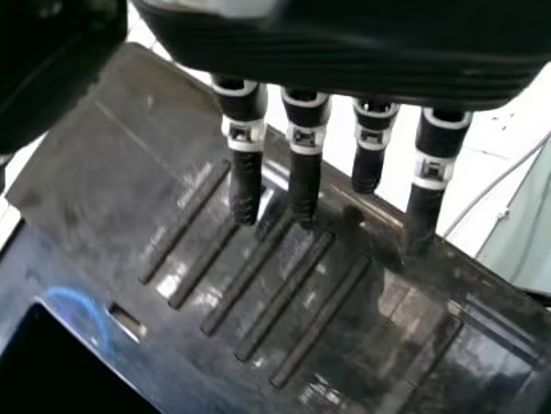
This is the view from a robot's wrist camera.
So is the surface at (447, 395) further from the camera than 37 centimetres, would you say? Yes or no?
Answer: no
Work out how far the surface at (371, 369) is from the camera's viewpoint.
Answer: Somewhere near 17.3 centimetres.
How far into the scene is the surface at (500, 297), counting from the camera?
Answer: The surface at (500, 297) sits about 16.7 centimetres away.
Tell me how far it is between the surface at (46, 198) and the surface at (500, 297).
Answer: ~18.3 centimetres
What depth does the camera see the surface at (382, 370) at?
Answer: 17.2 centimetres or so.
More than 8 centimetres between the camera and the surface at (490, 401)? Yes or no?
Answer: yes
